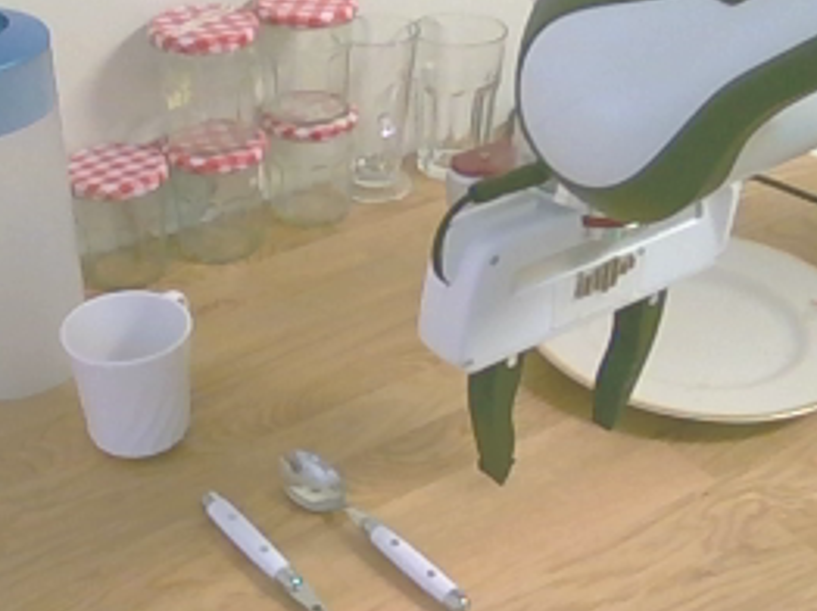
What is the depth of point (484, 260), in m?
0.571
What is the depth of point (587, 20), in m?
0.427
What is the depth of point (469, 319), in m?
0.586
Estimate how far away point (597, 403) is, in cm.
73.3
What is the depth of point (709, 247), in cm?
67.4
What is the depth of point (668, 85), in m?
0.412
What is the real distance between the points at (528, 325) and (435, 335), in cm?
5.1
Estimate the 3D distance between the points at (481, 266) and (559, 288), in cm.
6.2
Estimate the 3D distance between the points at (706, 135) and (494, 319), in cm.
19.6
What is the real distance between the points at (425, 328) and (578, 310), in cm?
8.7
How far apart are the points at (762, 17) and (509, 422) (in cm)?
30.9
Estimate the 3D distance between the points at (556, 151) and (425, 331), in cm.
16.8
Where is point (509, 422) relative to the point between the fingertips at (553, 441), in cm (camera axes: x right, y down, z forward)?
-3.4, -1.2, -5.4
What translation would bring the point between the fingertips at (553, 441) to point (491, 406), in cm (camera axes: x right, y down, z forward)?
-4.5, -2.0, -5.6
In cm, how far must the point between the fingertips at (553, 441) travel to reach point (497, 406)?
7.8
